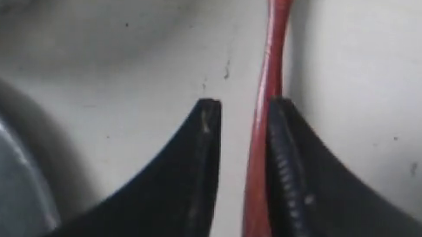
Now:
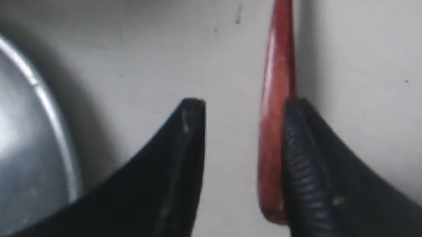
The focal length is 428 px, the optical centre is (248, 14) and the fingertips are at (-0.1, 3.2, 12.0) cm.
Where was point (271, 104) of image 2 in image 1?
[257, 170]
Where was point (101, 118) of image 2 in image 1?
[88, 178]
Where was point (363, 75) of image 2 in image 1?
[352, 132]
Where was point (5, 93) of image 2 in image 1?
out of view
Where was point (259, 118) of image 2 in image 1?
[245, 188]
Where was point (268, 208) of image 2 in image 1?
out of view
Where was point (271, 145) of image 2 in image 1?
[255, 214]
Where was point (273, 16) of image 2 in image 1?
[263, 70]
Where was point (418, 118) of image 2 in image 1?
[404, 176]
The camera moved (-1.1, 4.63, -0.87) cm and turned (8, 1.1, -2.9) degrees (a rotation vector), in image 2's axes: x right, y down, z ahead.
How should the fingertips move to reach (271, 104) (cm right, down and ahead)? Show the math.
In image 1: (257, 170)
Lens distortion: small
Without the rotation = (257, 170) rotated by (-8, -1.1, 2.9) degrees = (239, 242)
Parallax in y = 242 − 104 = 138 px
Pixels from centre = 242 − 14 = 228 px
Depth = (focal length × move down − pixels from centre × move ahead) ÷ parallax = (428 × 4.63 − 228 × (-0.87)) ÷ 138 = (1981.64 − (-198.36)) ÷ 138 = 2180 ÷ 138 = 15.8 cm
Right of the camera = (x − centre x) × depth ÷ focal length = (271 − 248) × 15.8 ÷ 428 = 0.8 cm
Down from the camera = (y − centre y) × depth ÷ focal length = (104 − 14) × 15.8 ÷ 428 = 3.3 cm
Offset = (right, down, depth) − fingertips = (0.8, 3.3, 15.8) − (-0.1, 3.2, 12.0) = (0.9, 0.1, 3.8) cm
Is that point where the fingertips would close? no
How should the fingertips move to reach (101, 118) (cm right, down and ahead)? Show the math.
In image 1: (88, 178)
Lens distortion: small
Without the rotation = (88, 178) rotated by (-8, -1.1, 2.9) degrees = (57, 243)
Parallax in y = 243 − 118 = 125 px
Pixels from centre = 243 − 14 = 229 px
Depth = (focal length × move down − pixels from centre × move ahead) ÷ parallax = (428 × 4.63 − 229 × (-0.87)) ÷ 125 = (1981.64 − (-199.23)) ÷ 125 = 2180.87 ÷ 125 = 17.4 cm
Right of the camera = (x − centre x) × depth ÷ focal length = (101 − 248) × 17.4 ÷ 428 = -6.0 cm
Down from the camera = (y − centre y) × depth ÷ focal length = (118 − 14) × 17.4 ÷ 428 = 4.2 cm
Offset = (right, down, depth) − fingertips = (-6.0, 4.2, 17.4) − (-0.1, 3.2, 12.0) = (-5.9, 1.0, 5.4) cm
Is that point where the fingertips would close? no
